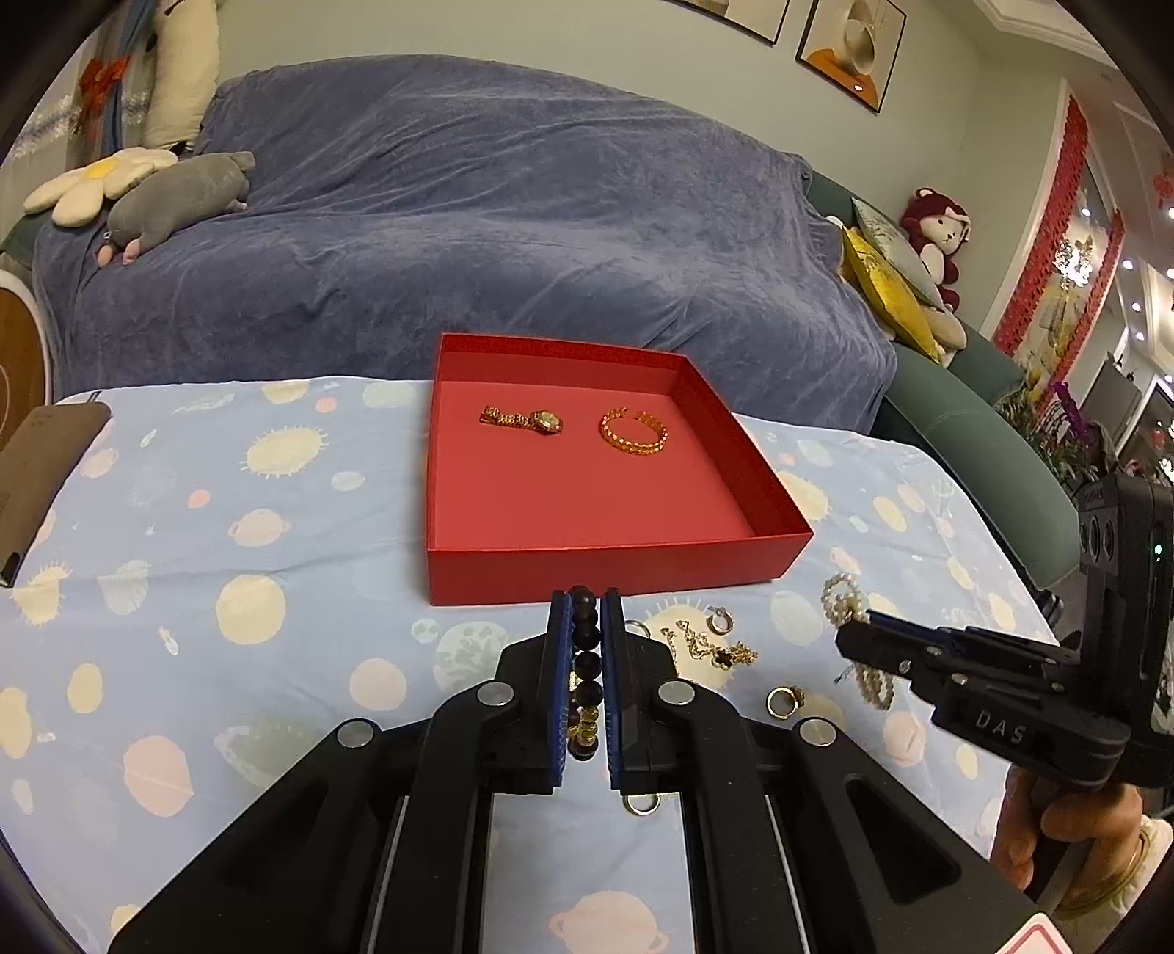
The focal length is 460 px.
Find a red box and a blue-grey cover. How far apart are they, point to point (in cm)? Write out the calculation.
Red box: at (527, 514), depth ≈ 30.3 cm
Blue-grey cover: at (422, 197), depth ≈ 85.9 cm
Gap in the image plane ≈ 80.1 cm
Depth gap = 85.9 - 30.3 = 55.6 cm
Straight-line distance = √(gap in the image plane² + depth gap²) = √(80.1² + 55.6²) = 97.5 cm
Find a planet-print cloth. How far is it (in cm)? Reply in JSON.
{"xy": [218, 597], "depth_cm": 19.0}
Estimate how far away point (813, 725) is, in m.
0.065
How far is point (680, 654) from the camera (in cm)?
25.3
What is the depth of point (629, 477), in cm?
35.6
